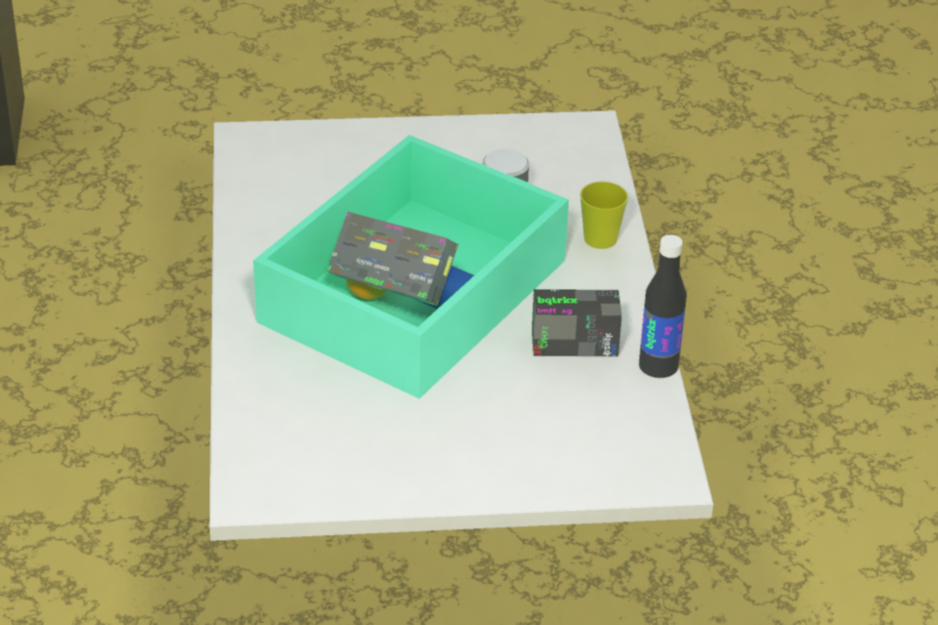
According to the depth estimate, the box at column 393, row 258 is three hundred twelve centimetres from the camera.
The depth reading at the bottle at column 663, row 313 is three hundred four centimetres.
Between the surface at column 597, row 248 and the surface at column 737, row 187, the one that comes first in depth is the surface at column 597, row 248.
